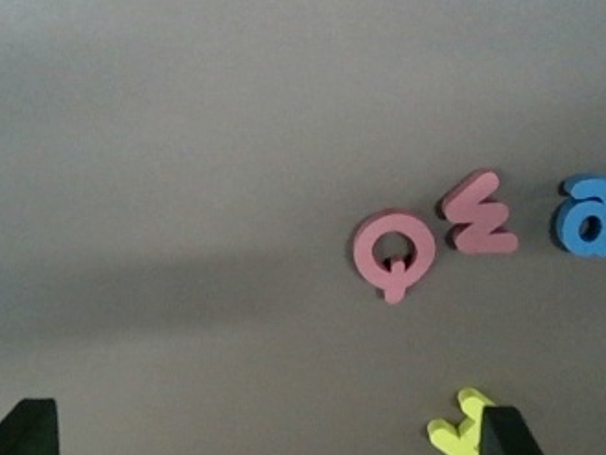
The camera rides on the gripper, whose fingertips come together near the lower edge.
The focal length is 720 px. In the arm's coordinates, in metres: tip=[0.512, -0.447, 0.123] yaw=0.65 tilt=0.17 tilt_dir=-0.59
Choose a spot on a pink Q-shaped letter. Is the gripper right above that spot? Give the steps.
Pink Q-shaped letter: pixel (393, 277)
Spot straight below the gripper: (271, 243)
Gap right in the picture ≈ 0.048 m
Gap up in the picture ≈ -0.014 m
Picture right, in the arm's axes = (cos(yaw), sin(yaw)) = (cos(0.65), sin(0.65)) = (0.796, 0.605)
Picture up, in the arm's axes = (-sin(yaw), cos(yaw)) = (-0.605, 0.796)
Move = gap right × picture right + gap up × picture up = 0.048 × (0.796, 0.605) + (-0.014) × (-0.605, 0.796) = (0.047, 0.018) m
Goal = tip + move = (0.512, -0.447) + (0.047, 0.018) = (0.559, -0.429) m
Distance to move = √(0.047² + 0.018²) = 0.050 m
Lined up (within 0.02 m)? 0.050 ≥ 0.02, so no
